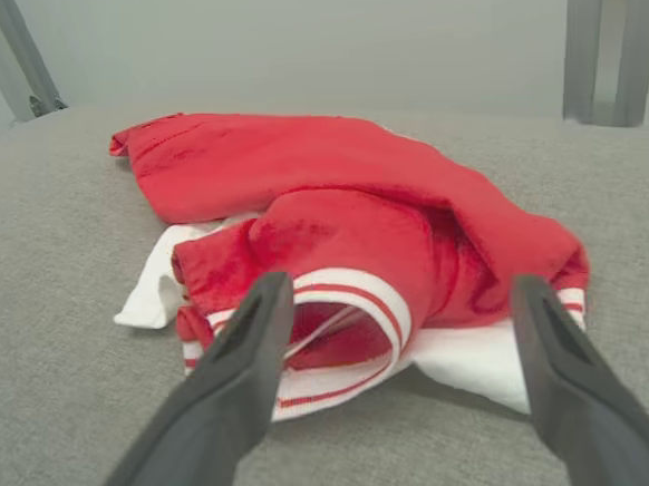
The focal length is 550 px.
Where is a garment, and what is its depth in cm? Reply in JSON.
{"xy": [325, 198], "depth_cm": 22.2}
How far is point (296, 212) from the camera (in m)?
0.218
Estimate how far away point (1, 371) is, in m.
0.257
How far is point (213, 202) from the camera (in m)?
0.299
